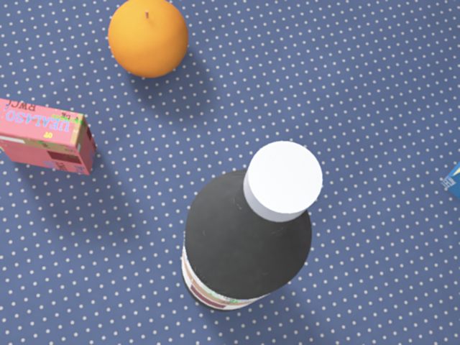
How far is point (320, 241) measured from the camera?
1.742ft

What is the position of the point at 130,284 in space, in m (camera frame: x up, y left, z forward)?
(-0.099, 0.088, 0.503)

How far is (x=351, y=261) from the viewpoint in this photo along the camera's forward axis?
52.8cm

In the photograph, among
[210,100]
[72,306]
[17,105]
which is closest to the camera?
[17,105]

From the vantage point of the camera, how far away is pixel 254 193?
22.5 cm

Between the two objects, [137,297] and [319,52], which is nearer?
[137,297]

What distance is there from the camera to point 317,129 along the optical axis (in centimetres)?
56.3

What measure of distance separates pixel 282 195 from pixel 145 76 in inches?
13.38

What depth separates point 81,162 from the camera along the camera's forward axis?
49.2 cm

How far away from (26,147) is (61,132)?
1.76 inches

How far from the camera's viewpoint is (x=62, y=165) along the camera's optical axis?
511mm

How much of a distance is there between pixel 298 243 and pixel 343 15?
36.8cm

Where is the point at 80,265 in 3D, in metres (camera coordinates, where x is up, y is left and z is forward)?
(-0.083, 0.133, 0.504)

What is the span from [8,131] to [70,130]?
0.157 ft

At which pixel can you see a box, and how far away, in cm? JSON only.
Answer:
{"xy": [46, 137], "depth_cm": 45.0}

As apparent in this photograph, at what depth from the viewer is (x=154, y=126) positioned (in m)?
0.55

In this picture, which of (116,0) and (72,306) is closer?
(72,306)

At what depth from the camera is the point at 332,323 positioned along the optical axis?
0.51 meters
